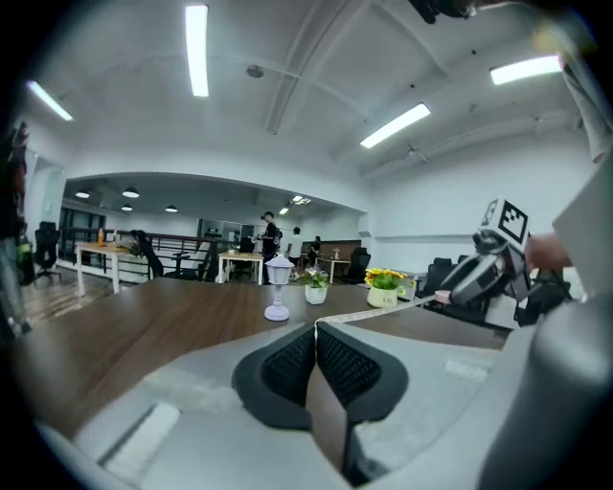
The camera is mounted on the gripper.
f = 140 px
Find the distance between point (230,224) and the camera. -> Around 4.57 meters.
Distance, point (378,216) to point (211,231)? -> approx 5.13 meters
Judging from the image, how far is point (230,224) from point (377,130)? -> Best guess: 4.82 meters.
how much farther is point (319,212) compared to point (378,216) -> 1.99 meters, approximately.
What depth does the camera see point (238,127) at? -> Its depth is about 2.19 meters.
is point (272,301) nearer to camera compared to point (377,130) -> yes
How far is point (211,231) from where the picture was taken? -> 4.33 meters, roughly.
